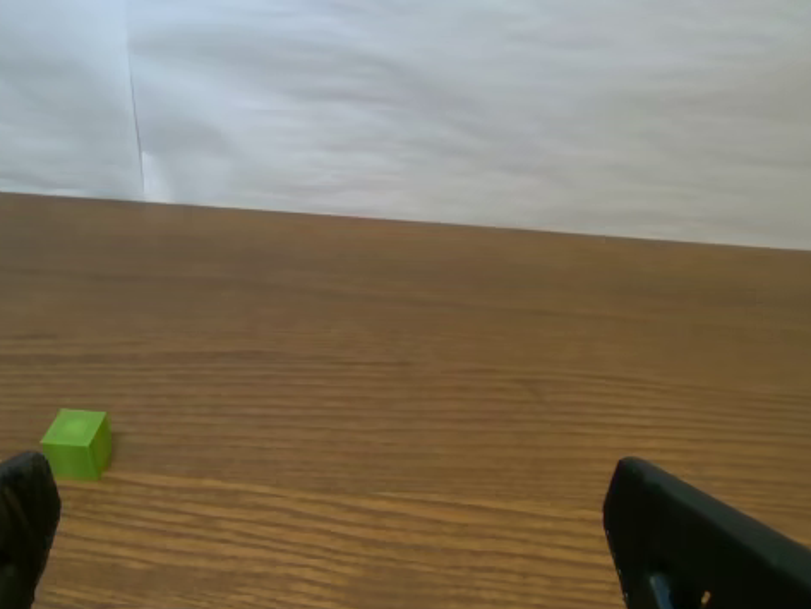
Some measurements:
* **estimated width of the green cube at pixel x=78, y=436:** 3.5 cm
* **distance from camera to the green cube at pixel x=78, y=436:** 30.5 cm
